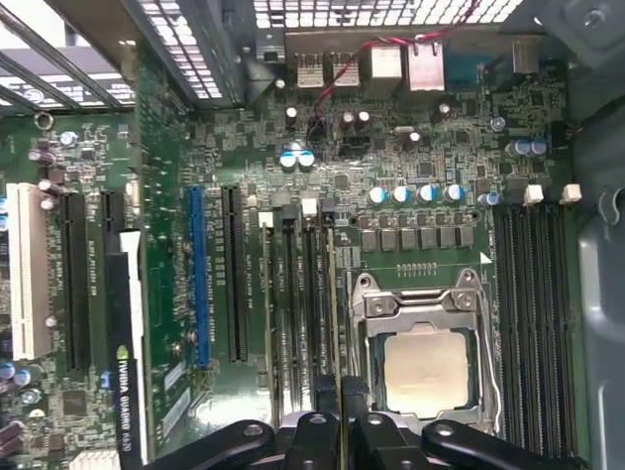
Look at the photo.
Input: Please estimate how far the surface at (357, 210) lies from the socket at (425, 365). Roughly is fine. Write numbers in words.
Output: nine centimetres
Input: How much distance separates the camera from the socket at (425, 365)? Roughly is fine. Write numbers in words.
Output: twenty centimetres
Input: Give the depth of the surface at (274, 218) relative to the camera. Roughly is fine. Write numbers in words.
Output: twenty centimetres
Input: If I'm looking through this camera, how far away is the surface at (22, 423)? Roughly is fine. Write numbers in words.
Output: twenty centimetres
Input: For this image, is the camera closer to the surface at (557, 164) or not, when compared with the surface at (17, 66)? Reply YES or NO.
Output: NO
Input: From the camera's point of view, is the surface at (543, 348) more than 50 centimetres away? Reply YES or NO.
Output: NO
Input: For this image, determine the depth of the surface at (357, 210). Roughly is fine. Write numbers in words.
Output: twenty-one centimetres
Input: Distance of the surface at (456, 370) from the lens? Roughly is fine. Write numbers in words.
Output: twenty centimetres
